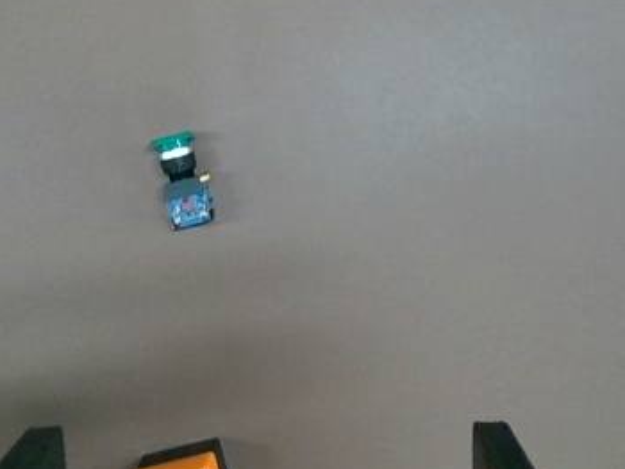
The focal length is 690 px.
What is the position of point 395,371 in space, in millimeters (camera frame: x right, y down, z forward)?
(73, 120, 619)

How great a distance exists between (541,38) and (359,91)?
164mm

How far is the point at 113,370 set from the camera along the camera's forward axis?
0.621 m

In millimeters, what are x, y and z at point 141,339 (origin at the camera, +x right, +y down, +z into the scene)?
(-150, 92, 618)

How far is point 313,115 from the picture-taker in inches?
23.34

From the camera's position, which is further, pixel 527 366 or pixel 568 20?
pixel 527 366

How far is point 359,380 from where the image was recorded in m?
0.621

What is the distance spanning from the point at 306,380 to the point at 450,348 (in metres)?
0.130

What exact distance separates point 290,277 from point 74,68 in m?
0.261

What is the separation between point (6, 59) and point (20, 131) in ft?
0.207

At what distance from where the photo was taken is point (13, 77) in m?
0.591

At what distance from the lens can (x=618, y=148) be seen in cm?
59.4

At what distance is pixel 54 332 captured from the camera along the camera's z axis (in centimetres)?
61.8

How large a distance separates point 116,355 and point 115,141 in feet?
0.620

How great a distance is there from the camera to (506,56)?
58.5cm

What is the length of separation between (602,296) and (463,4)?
283mm

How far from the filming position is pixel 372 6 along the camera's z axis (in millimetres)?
581

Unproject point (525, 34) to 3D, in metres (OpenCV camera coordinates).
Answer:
(0.184, -0.172, 0.582)

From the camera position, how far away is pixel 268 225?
1.984 ft
